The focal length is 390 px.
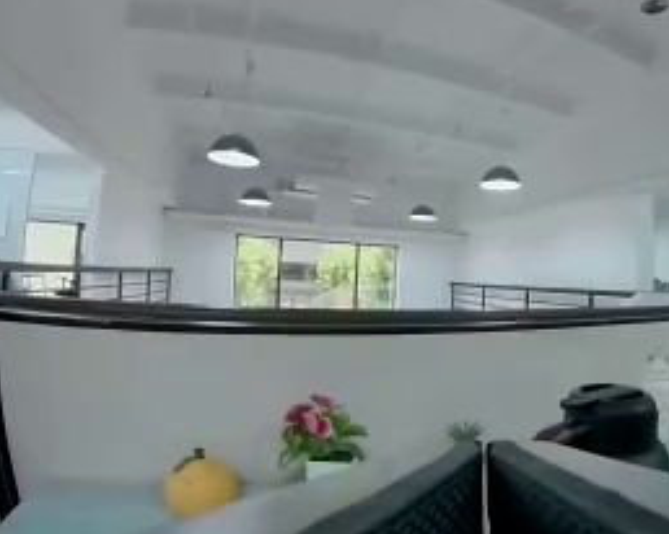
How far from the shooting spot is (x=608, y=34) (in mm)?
3016

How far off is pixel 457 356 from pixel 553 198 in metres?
5.288

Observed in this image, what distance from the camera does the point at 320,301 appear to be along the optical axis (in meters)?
6.268

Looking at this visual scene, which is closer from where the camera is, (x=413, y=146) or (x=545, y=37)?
(x=545, y=37)

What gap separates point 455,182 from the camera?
6633 mm

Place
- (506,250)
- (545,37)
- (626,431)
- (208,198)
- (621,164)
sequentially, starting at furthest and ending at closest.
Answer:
(208,198) → (506,250) → (621,164) → (545,37) → (626,431)

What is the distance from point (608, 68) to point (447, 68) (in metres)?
1.995

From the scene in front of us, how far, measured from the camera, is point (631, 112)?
355.5cm

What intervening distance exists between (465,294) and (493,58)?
3.653 meters

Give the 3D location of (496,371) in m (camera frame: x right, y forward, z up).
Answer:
(0.284, 0.658, -0.197)

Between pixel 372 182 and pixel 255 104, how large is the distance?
231.4cm

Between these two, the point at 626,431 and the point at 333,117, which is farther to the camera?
the point at 333,117

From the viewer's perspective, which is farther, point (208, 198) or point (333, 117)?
point (208, 198)

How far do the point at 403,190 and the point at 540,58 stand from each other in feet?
10.633

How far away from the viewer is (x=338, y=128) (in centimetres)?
593.1

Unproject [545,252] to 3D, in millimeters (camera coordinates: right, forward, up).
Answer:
(3111, 5250, 202)

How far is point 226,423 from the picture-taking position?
1.952 feet

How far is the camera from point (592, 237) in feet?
14.308

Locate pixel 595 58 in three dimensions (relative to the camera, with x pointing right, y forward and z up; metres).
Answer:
(2.811, 3.429, 2.457)

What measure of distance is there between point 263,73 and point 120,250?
3098 millimetres

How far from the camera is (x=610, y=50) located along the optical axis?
3.096 meters

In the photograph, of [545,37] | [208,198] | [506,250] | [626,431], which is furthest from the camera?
[208,198]

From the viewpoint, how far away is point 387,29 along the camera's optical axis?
3864mm
